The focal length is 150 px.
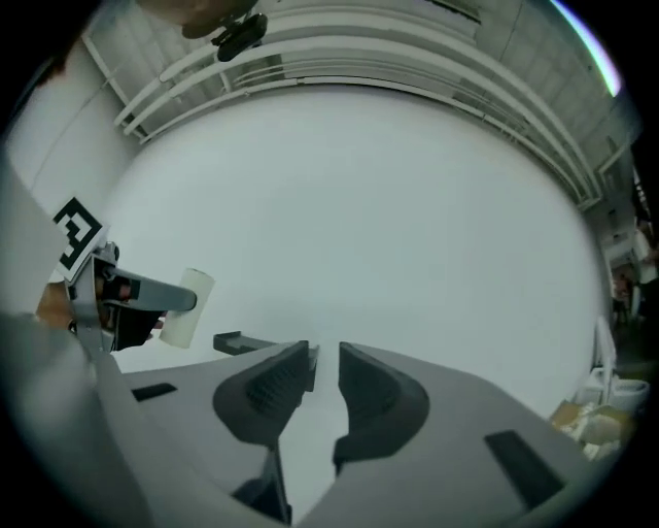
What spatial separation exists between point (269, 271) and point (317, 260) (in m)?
0.113

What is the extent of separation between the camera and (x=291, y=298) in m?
0.318

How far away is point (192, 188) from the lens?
0.455 meters

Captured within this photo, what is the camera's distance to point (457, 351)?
27.1 centimetres

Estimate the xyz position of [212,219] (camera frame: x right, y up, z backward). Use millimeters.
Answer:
(-352, 134, -396)

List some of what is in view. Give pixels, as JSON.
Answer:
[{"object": "holder", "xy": [241, 342]}, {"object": "held tube", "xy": [181, 329]}]

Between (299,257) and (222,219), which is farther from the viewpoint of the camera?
(222,219)

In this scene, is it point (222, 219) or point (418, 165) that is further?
point (418, 165)

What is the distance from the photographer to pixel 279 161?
0.465 metres

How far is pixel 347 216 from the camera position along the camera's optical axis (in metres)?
0.381

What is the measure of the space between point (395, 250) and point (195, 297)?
38.4cm

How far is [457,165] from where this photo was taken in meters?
0.464

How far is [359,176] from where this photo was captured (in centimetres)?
42.8

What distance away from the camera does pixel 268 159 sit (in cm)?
47.4

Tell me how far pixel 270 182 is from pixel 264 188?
1.14 inches

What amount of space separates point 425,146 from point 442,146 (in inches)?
4.21

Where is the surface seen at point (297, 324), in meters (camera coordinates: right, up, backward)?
(-0.065, -0.124, -0.301)

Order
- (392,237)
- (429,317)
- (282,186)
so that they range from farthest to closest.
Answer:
(282,186), (392,237), (429,317)
